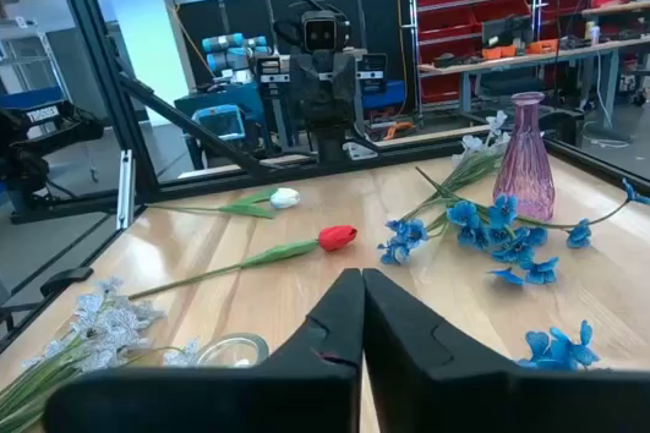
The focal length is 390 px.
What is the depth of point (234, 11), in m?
4.592
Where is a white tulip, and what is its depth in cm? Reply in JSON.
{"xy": [284, 198], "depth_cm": 62.8}
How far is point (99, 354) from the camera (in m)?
0.311
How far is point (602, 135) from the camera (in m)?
3.494
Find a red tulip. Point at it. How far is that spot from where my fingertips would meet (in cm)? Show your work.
Where the fingertips would meet: at (365, 282), depth ≈ 10.9 cm
Red tulip: at (337, 236), depth ≈ 46.8 cm
Ahead = object depth - fingertip depth = 46.8 - 10.9 = 35.9 cm
Right of the fingertips ≈ 0.1 cm
Down from the fingertips ≈ 0.7 cm
Distance = √(ahead² + right² + down²) = √(35.9² + 0.1² + 0.7²) = 35.9 cm
